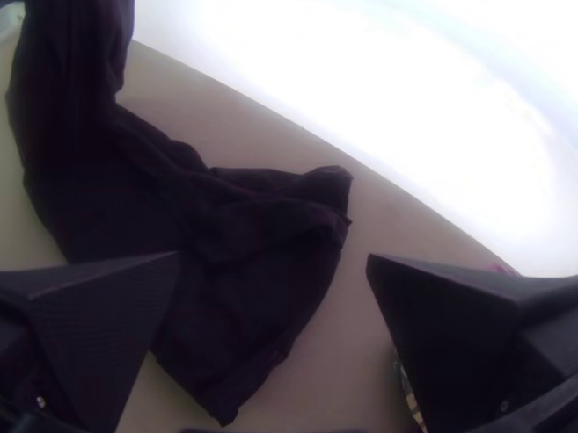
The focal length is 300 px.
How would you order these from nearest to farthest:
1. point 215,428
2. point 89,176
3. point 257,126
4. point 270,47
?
point 215,428
point 89,176
point 257,126
point 270,47

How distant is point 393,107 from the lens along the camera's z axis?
55.4 centimetres

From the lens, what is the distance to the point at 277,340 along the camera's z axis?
0.794 feet

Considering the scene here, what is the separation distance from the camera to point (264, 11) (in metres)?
0.527

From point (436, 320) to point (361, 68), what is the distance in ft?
1.869

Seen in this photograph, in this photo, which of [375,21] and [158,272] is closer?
[158,272]

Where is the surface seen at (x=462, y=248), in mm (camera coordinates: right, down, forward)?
(238, 49, 368)

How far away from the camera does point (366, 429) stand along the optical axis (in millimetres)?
245

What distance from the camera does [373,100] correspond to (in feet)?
1.865

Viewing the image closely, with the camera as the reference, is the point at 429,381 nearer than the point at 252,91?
Yes

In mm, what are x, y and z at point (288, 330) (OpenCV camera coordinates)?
(0, 100, 251)

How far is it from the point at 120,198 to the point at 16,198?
16.7 centimetres

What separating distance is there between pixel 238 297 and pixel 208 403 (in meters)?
0.100

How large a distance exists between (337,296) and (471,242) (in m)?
0.224

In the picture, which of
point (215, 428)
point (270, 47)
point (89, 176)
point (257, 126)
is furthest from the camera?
point (270, 47)

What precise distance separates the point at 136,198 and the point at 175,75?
0.236m

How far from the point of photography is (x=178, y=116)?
373 mm

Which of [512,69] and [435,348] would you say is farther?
[512,69]

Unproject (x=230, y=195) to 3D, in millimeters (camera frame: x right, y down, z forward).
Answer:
(-59, -21, 306)

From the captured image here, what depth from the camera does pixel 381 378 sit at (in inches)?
10.77

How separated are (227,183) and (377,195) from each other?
19.1cm

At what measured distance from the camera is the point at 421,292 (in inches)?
2.91

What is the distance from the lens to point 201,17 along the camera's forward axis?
0.606 m
